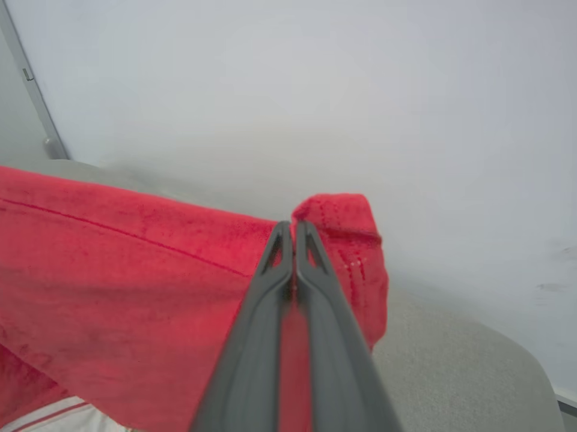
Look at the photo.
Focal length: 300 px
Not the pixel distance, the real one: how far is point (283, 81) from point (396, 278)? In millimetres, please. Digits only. 493
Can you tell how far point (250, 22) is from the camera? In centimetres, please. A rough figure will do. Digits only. 49
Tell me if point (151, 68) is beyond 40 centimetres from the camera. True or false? true
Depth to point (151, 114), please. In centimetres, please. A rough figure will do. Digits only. 69
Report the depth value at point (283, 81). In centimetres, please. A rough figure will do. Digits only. 52
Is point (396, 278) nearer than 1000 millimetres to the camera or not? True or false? true
